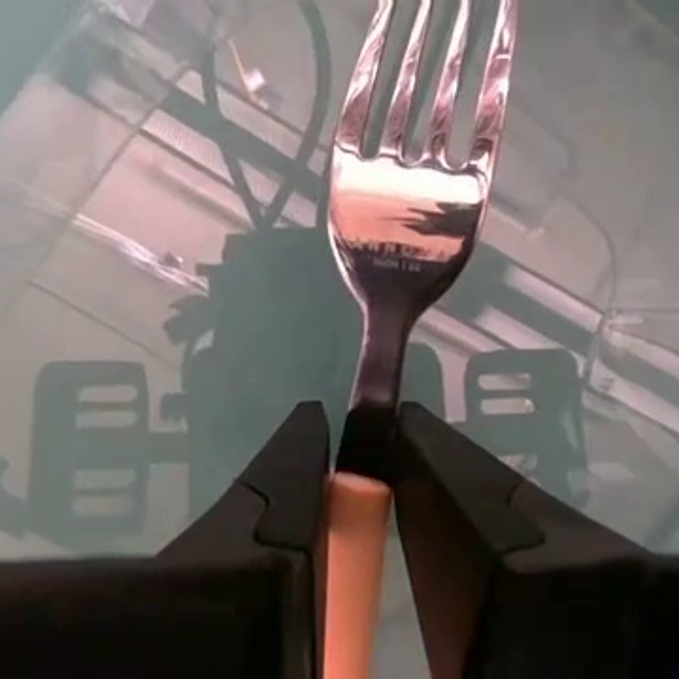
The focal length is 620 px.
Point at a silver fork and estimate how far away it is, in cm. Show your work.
Location: (406, 197)
Edge pixels: (329, 213), (472, 245)
Size in the image = √((472 − 329)² + (245 − 213)²) = 147 px
Real size ≈ 2.3 cm
Depth = focal length × real size / size in the image = 620 × 2.3 / 147 = 9.7 cm
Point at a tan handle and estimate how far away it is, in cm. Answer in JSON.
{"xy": [361, 496], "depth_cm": 9.2}
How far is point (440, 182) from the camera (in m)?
0.097
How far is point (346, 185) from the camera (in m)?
0.098
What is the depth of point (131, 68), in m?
0.116
